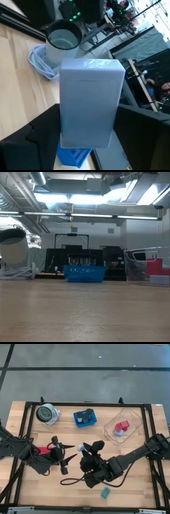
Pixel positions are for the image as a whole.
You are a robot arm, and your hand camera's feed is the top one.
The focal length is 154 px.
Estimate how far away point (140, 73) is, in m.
3.05
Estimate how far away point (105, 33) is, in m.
3.64
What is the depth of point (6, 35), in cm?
49.4
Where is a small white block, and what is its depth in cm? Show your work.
Pixel: (90, 101)
Edge pixels: (59, 103), (118, 103)
Span in the image = 118 − 59 = 59 px
Actual span ≈ 3.5 cm
Distance from the camera = focal length × actual span ÷ span in the image = 154 × 3.5 ÷ 59 = 9.1 cm
